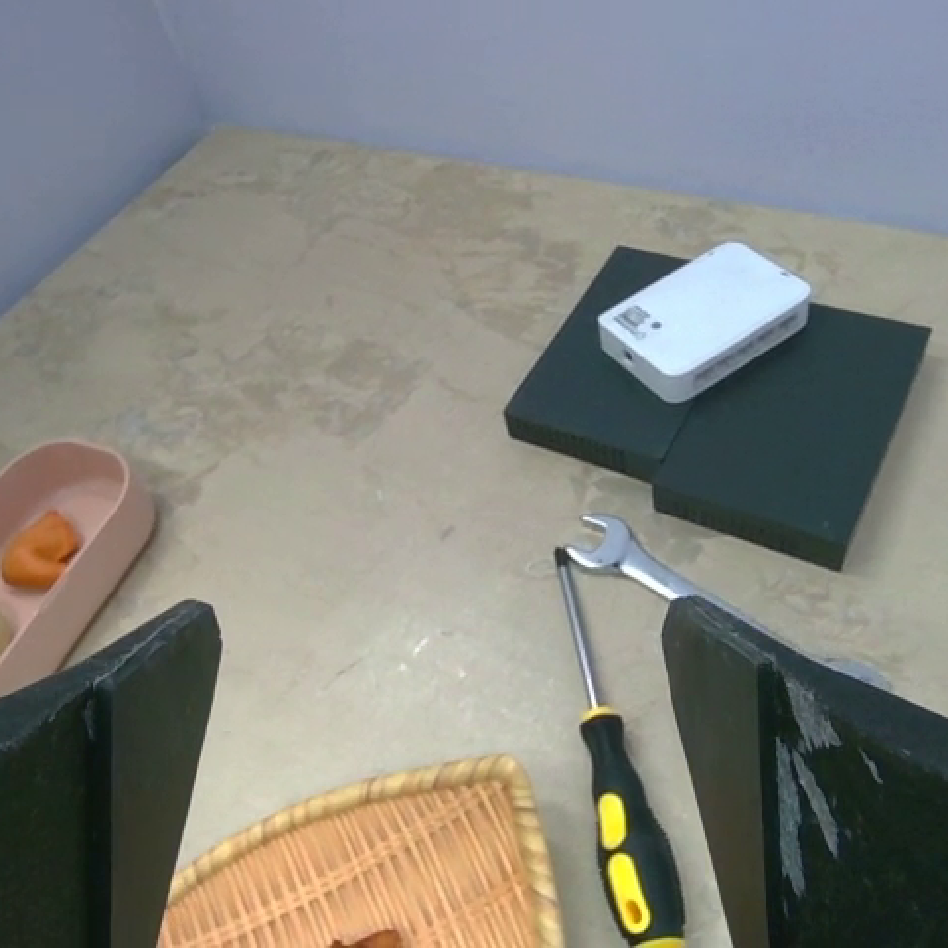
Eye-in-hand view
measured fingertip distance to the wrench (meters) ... 0.315
